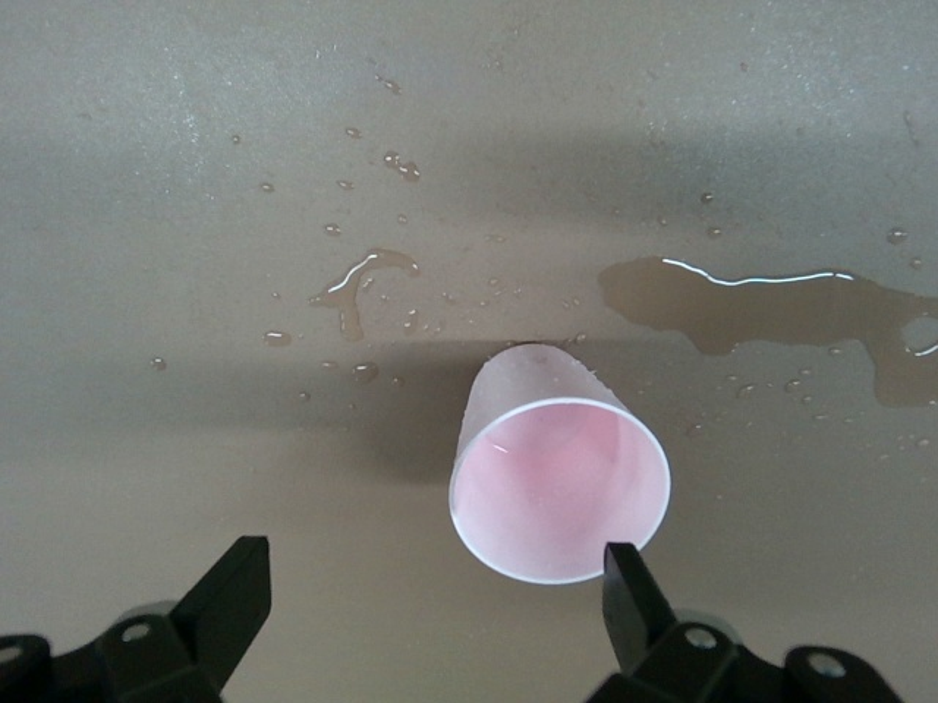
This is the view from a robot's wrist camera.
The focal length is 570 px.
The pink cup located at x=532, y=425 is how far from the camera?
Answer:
27.9 cm
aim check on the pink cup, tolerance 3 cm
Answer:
nope
